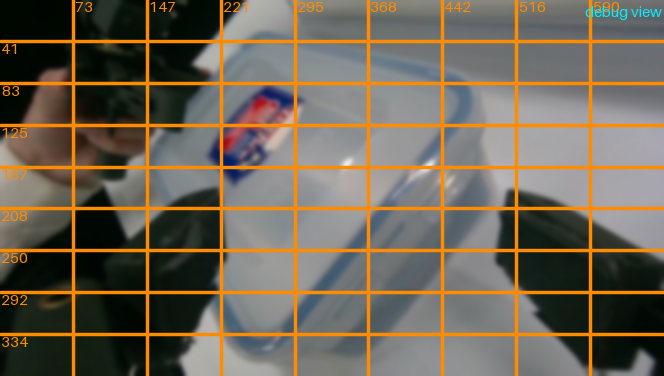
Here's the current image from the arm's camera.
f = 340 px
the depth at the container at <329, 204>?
12.1 cm

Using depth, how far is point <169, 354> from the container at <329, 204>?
6.8 cm

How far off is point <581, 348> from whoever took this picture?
6.9 cm

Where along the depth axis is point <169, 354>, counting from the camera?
6.6 cm

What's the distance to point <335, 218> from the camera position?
11.7 cm

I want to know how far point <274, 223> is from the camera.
13.1 cm

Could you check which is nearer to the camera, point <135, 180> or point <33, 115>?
point <33, 115>

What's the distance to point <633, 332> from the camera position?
6.3 cm

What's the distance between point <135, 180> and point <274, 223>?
31.1 cm

